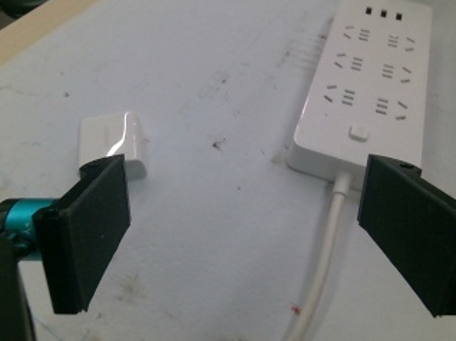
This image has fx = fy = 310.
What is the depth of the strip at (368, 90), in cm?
23.7
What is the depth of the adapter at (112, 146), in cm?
23.4
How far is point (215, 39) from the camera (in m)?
0.337
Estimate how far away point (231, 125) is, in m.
0.267
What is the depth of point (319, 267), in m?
0.192
